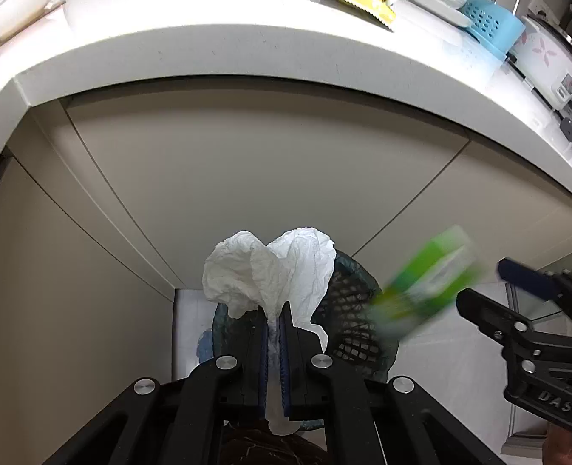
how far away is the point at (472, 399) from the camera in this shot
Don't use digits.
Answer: eighty centimetres
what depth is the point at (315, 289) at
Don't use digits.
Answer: thirteen centimetres
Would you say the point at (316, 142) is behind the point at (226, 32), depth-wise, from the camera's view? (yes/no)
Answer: yes
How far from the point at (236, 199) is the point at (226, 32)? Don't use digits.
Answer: twenty-one centimetres
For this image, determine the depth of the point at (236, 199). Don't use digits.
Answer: thirty-one centimetres
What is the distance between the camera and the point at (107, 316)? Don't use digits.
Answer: thirty-two centimetres
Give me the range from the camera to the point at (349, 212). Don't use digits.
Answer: thirty-five centimetres
